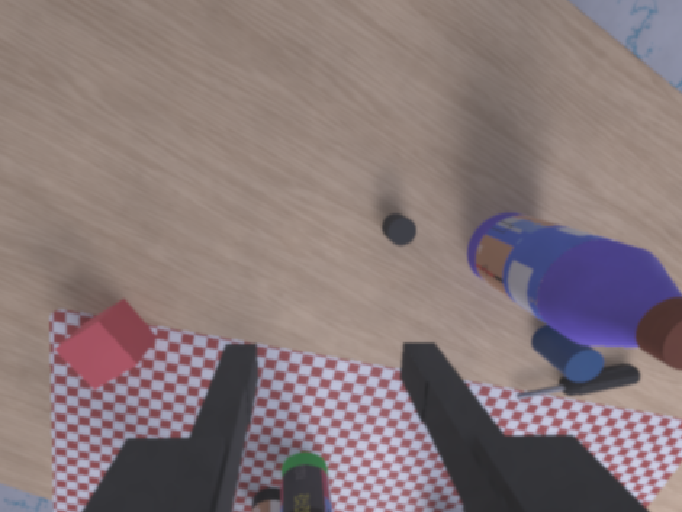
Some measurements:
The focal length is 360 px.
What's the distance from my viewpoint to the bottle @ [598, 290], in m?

Its depth is about 0.195 m.

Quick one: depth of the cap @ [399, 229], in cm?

The cap @ [399, 229] sits about 27.2 cm away.

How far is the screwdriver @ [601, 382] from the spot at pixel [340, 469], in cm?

Estimated: 25.3 cm.

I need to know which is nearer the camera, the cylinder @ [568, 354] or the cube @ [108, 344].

Going with the cube.

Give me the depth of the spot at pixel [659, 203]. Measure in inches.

12.6 in or so.

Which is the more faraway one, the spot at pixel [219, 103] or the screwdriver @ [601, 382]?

The screwdriver @ [601, 382] sits farther back.

